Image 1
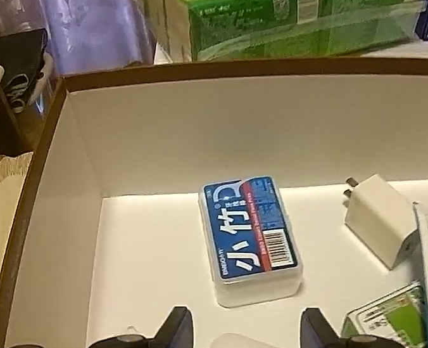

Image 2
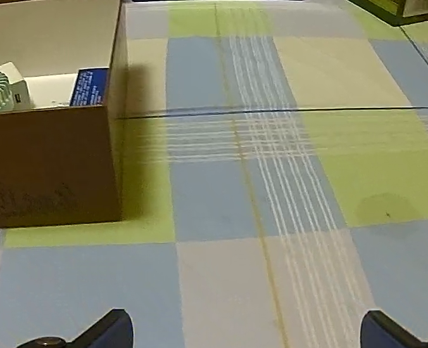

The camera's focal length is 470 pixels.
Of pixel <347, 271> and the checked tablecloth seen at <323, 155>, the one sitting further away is the checked tablecloth seen at <323, 155>.
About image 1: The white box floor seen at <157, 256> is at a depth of 329 mm.
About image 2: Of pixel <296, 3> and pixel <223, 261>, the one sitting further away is pixel <296, 3>.
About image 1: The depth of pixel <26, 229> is 215 mm.
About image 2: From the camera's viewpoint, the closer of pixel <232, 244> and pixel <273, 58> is pixel <232, 244>.
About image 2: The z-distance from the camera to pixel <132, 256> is 371 mm.
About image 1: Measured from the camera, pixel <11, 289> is 192 mm away.
